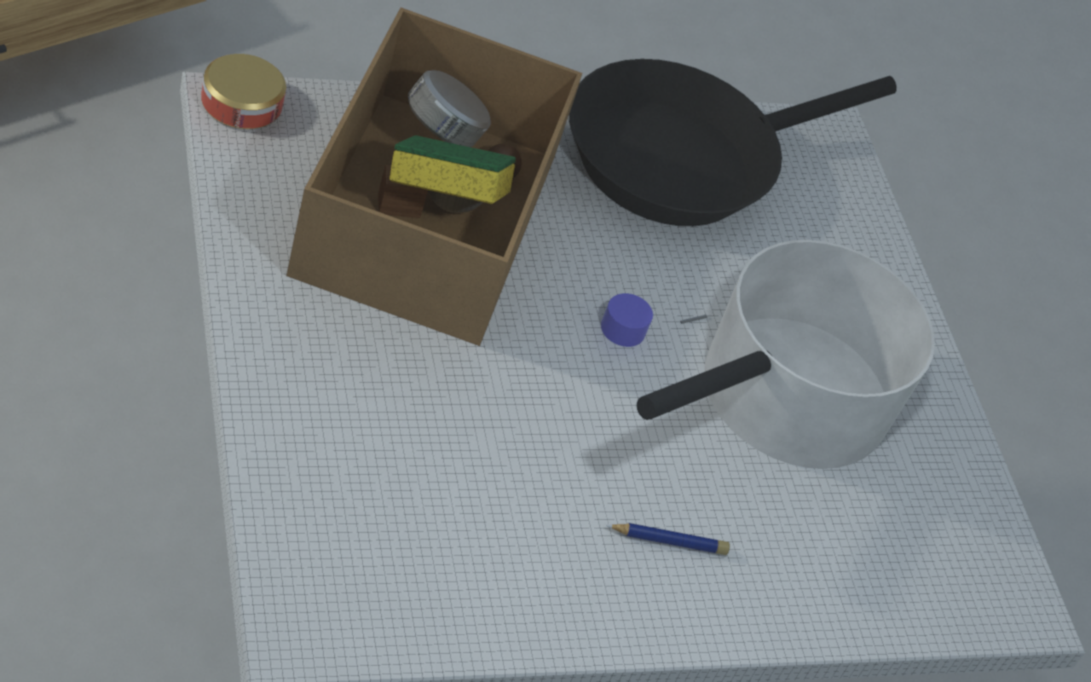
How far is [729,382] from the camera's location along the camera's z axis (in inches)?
69.61

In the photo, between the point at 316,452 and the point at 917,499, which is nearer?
the point at 316,452

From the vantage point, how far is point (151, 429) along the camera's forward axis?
2.541m

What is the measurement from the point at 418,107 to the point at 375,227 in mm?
191

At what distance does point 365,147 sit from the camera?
2.030 metres

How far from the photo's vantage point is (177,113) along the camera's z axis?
9.645 feet

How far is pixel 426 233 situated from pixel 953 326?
1.449 metres

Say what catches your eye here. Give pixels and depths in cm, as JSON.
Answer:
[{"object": "marker", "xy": [672, 538], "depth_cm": 177.4}, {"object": "cylinder", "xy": [626, 320], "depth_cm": 191.9}]

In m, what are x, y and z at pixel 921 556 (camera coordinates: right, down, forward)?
(0.357, 0.204, 1.847)

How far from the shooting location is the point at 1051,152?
339.7cm

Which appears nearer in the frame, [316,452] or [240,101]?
[316,452]

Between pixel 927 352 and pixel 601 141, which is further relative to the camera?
pixel 601 141

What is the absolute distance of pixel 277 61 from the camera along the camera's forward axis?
3.071 metres

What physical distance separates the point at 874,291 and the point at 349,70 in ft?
4.487

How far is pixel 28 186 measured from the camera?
109.08 inches

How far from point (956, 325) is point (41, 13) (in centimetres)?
145.1

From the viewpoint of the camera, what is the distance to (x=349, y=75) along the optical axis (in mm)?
3090

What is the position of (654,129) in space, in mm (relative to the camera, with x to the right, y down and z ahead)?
(120, -235, 2159)
